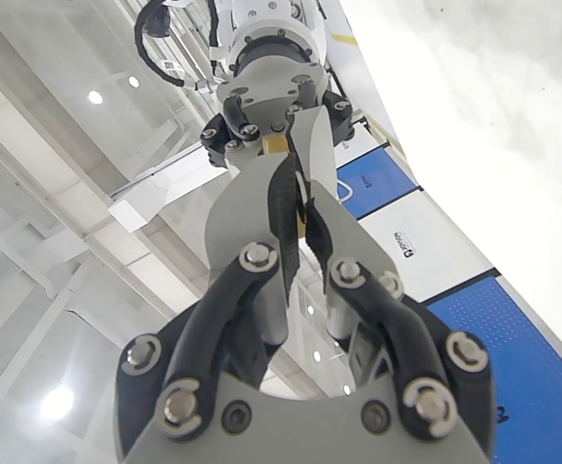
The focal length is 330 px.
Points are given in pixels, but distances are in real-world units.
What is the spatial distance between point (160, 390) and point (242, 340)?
20 millimetres

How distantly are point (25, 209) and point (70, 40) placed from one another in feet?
7.151

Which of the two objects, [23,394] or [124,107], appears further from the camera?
[124,107]

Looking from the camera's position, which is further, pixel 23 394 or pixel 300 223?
pixel 23 394

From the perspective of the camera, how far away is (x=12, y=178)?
3361 millimetres

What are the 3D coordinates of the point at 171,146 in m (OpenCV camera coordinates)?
(-1.651, -1.290, 4.995)

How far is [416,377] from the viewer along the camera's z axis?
0.213 ft

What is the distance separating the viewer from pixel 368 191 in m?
3.952

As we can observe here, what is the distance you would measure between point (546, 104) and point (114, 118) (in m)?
4.841

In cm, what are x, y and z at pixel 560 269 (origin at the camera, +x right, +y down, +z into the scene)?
(27.8, 4.0, 29.8)

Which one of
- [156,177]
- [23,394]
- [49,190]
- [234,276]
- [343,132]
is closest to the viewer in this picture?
[234,276]

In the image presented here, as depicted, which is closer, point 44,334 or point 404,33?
point 404,33

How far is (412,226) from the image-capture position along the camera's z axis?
3200 millimetres

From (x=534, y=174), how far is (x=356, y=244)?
25.3 centimetres

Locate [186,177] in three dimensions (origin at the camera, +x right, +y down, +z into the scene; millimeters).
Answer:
(-1141, -654, 4029)

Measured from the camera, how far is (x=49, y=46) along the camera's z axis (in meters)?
3.713

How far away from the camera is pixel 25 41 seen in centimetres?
351.9

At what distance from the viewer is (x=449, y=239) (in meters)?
2.868

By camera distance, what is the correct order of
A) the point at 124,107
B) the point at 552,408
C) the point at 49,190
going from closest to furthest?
the point at 552,408 → the point at 49,190 → the point at 124,107

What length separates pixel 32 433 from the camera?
2.917 metres

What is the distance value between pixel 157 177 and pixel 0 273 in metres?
1.696

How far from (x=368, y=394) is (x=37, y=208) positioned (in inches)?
169.46

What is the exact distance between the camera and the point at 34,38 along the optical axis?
141.38 inches
